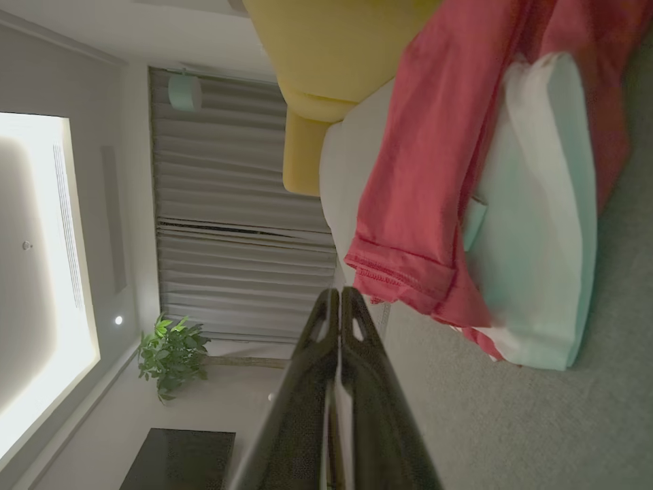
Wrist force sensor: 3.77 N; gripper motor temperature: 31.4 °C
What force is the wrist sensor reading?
The wrist force sensor reads 3.77 N.
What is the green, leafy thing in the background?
It is a potted-type houseplant.
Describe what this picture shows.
A sideways view of a living room shows a dark gripper near red and pale clothing on a grey surface, with yellow cushions, grey curtains, a plant and a lit ceiling behind.
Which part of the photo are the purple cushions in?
The cushions are yellow, at the top.
How far off is the surface at (200, 51) from whoever took this picture? In feet, please. Round it. Just the number.
8
